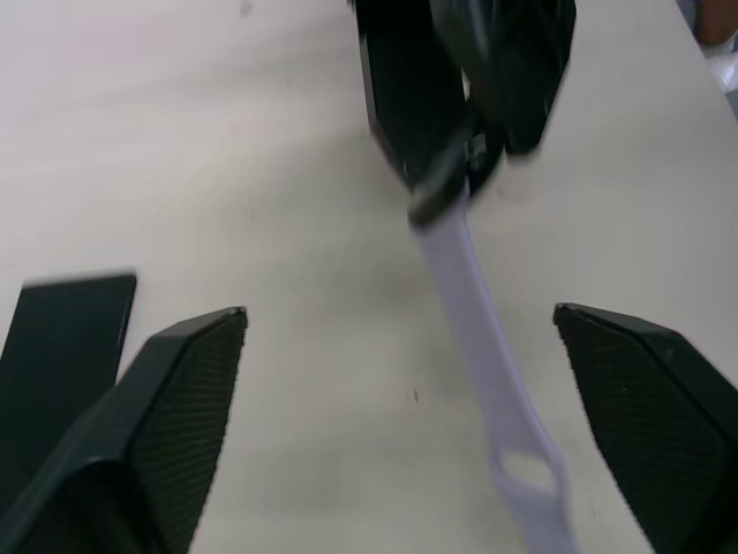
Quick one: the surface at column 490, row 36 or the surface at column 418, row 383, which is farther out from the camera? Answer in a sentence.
The surface at column 418, row 383 is the more distant one.
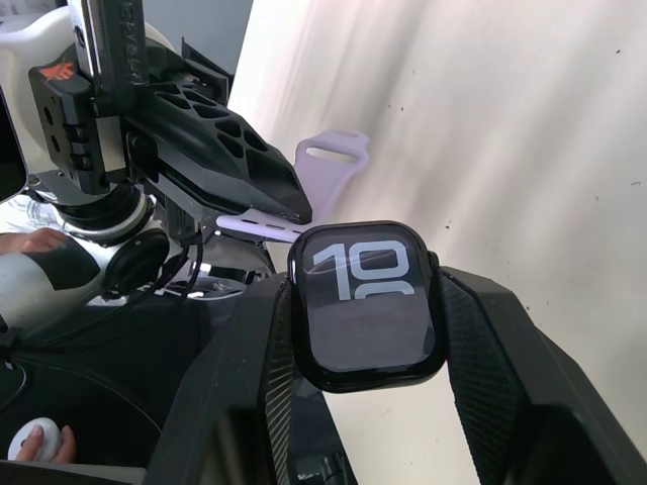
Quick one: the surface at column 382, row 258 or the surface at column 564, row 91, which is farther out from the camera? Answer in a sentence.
The surface at column 564, row 91 is the more distant one.
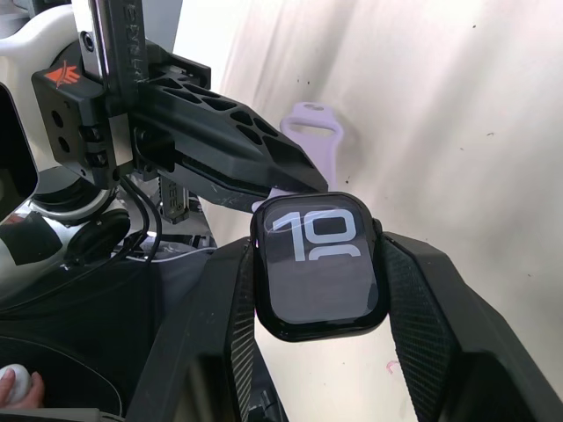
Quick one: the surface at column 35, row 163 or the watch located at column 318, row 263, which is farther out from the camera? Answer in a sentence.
The surface at column 35, row 163 is the more distant one.
